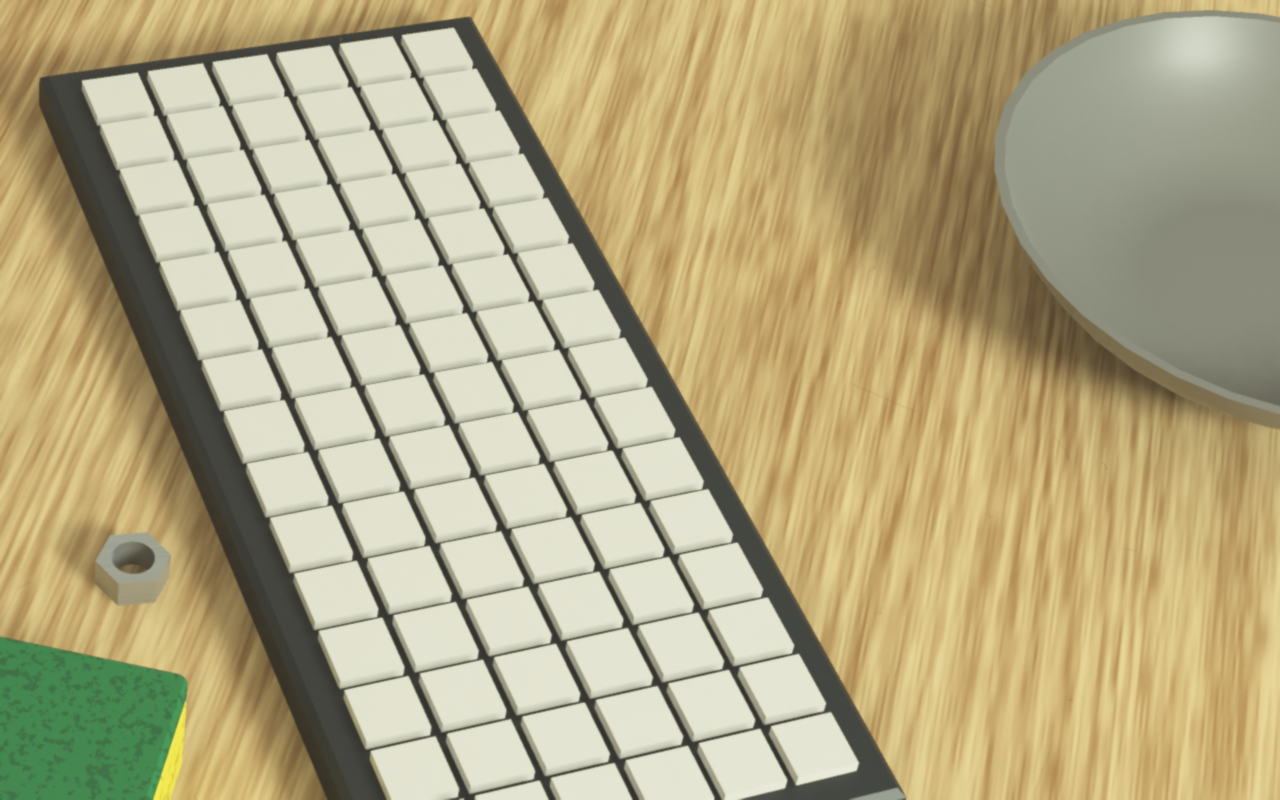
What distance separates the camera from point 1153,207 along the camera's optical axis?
96.0 centimetres

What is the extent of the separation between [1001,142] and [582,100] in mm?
128

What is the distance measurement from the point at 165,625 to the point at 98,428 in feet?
0.225

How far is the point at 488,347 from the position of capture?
0.863m

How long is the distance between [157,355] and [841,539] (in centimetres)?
18.4

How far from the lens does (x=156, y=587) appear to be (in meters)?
0.799

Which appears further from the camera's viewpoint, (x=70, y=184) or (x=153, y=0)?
(x=153, y=0)

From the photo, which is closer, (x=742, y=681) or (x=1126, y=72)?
(x=742, y=681)

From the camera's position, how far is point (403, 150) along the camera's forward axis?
909 millimetres

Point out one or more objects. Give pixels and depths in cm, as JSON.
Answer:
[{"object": "keyboard", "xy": [443, 436], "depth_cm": 83.4}]

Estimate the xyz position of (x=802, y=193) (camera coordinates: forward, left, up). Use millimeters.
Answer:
(948, -47, 60)

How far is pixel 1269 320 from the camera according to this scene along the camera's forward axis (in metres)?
0.932

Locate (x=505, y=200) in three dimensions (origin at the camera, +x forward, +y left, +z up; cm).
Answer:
(90.3, 3.7, 5.5)

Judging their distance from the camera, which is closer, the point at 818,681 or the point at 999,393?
the point at 818,681

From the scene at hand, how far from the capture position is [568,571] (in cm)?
80.8

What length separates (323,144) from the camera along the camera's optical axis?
906 mm

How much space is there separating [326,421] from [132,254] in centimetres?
8.0

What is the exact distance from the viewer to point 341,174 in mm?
899
